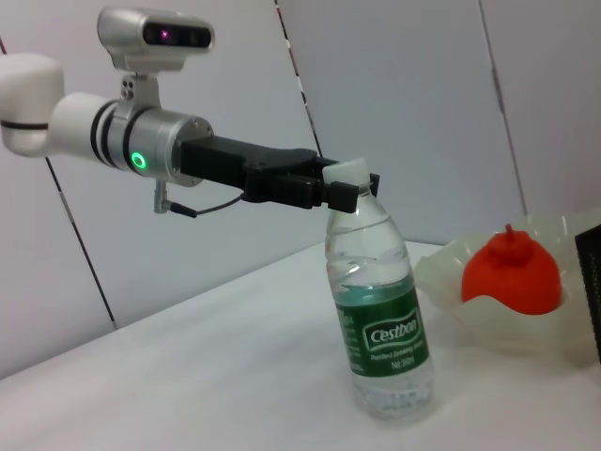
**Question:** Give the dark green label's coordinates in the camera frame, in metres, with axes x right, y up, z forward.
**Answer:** (0.054, -0.076, 0.391)

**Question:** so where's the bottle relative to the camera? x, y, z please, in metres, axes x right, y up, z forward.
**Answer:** (0.043, -0.034, 0.384)

